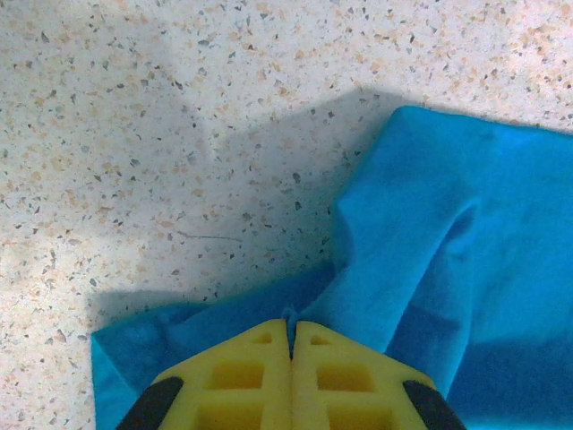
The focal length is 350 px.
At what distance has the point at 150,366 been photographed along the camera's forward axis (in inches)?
5.62

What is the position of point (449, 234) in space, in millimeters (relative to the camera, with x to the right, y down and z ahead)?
(66, 8, 140)

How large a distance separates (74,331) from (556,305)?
0.695 ft

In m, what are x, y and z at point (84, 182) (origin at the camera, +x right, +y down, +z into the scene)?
(-0.085, -0.013, 0.145)

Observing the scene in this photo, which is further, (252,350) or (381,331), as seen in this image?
(381,331)

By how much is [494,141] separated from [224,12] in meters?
0.123

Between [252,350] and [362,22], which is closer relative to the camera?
[252,350]

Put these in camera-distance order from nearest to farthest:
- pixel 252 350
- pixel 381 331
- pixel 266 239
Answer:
pixel 252 350 < pixel 381 331 < pixel 266 239

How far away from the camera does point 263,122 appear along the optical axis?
14.4 cm

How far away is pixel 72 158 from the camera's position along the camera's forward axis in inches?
5.66

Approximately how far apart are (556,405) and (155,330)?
0.177 m

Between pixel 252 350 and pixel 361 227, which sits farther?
pixel 361 227

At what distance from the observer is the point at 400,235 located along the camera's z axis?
0.134 metres

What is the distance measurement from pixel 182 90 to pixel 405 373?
12.9 centimetres

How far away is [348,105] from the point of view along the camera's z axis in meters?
0.144

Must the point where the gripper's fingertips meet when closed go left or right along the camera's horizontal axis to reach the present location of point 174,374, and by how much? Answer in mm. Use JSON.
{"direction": "left", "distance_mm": 22}

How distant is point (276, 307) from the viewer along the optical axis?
143 mm

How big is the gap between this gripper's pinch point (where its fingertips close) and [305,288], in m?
0.053

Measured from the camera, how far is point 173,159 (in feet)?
0.475

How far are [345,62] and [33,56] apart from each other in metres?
0.126

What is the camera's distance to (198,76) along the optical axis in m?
0.142

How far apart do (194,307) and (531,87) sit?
0.560 ft

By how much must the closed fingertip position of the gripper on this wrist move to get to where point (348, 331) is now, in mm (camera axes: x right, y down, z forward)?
(20, 6, 28)

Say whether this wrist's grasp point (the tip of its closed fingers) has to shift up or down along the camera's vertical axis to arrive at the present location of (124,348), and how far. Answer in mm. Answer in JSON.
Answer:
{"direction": "down", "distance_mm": 21}

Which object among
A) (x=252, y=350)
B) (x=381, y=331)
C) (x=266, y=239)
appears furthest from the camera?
(x=266, y=239)

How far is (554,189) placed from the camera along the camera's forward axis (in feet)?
0.485

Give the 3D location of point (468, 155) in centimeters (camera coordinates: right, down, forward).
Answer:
(7.5, -2.4, 14.3)
